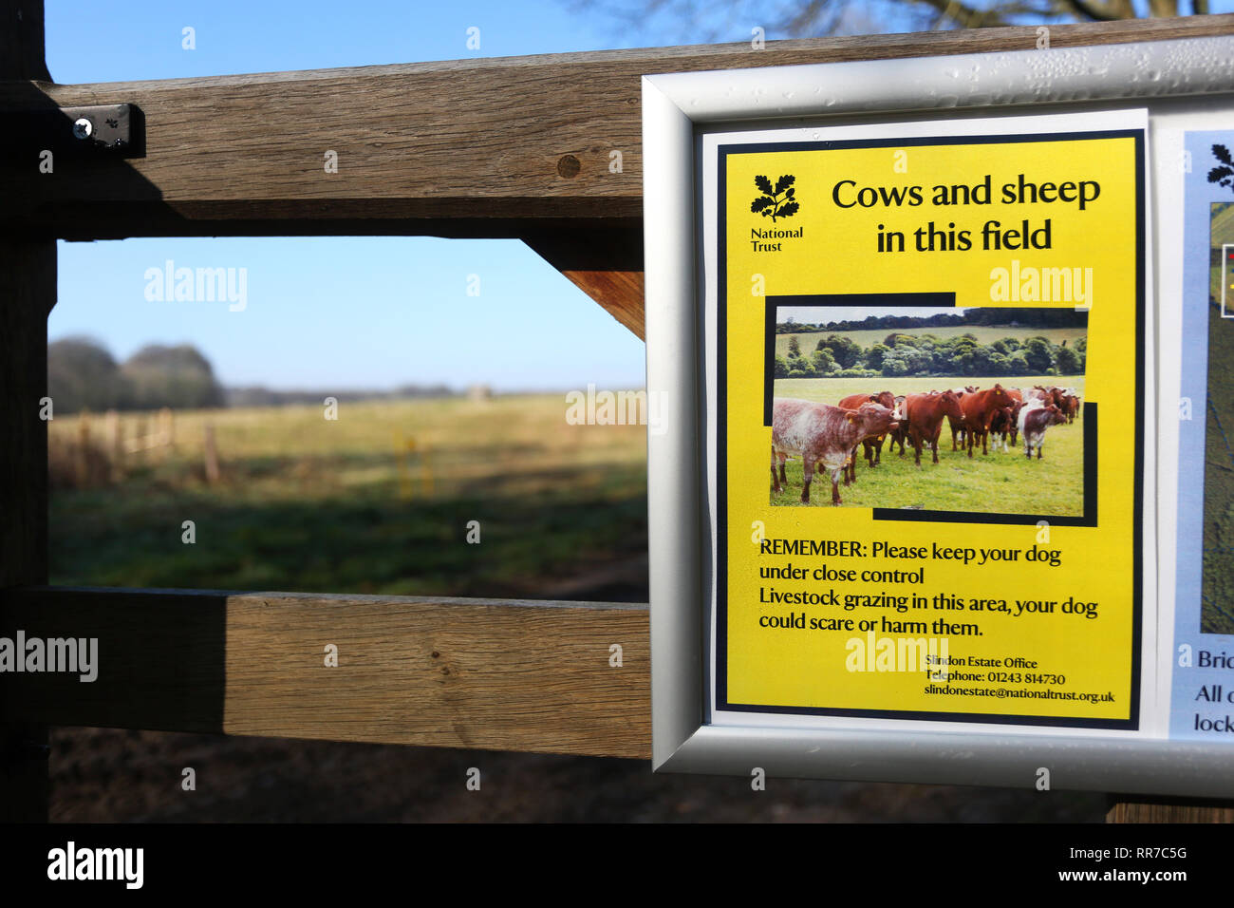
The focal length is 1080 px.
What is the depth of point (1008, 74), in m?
0.482
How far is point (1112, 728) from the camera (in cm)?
49.7
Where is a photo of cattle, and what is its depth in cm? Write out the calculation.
Location: (930, 407)
Endpoints: (773, 406), (1081, 410)
Span in pixels = √((1081 - 773)² + (410 - 406)²) = 308 px
Actual span ≈ 14.3 cm
Distance = focal length × actual span / span in pixels = 1080 × 14.3 / 308 = 50.1 cm
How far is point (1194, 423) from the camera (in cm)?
48.3
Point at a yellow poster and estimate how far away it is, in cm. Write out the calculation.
Location: (932, 424)
Endpoints: (926, 715), (937, 138)
Span in pixels = √((937 - 926)² + (715 - 138)²) = 577 px
Actual span ≈ 26.9 cm
Distance = focal length × actual span / span in pixels = 1080 × 26.9 / 577 = 50.4 cm
